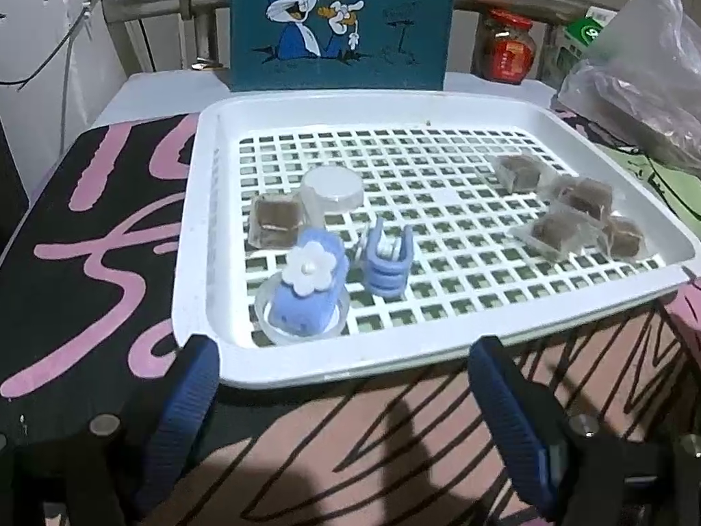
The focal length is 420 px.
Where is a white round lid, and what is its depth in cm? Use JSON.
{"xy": [333, 191], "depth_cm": 24.8}
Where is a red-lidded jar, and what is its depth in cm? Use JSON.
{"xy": [507, 44], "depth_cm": 51.3}
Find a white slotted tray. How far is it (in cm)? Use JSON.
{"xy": [610, 294], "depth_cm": 16.9}
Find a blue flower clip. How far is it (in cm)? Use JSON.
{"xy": [309, 294], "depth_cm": 16.3}
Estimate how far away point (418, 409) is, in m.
0.165
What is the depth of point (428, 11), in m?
0.439
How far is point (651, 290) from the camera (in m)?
0.173
